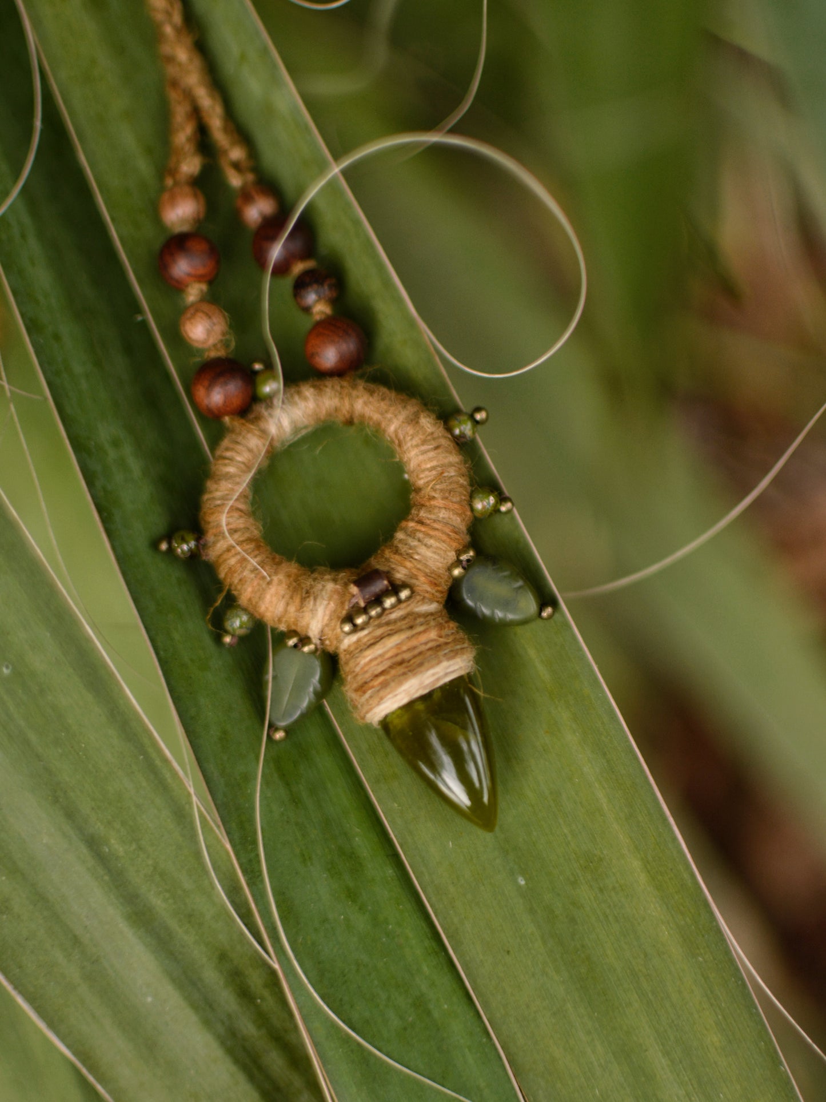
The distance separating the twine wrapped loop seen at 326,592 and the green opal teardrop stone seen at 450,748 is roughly 28 mm.
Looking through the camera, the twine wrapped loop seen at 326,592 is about 109 mm away.
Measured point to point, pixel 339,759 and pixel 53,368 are 72 mm apart.
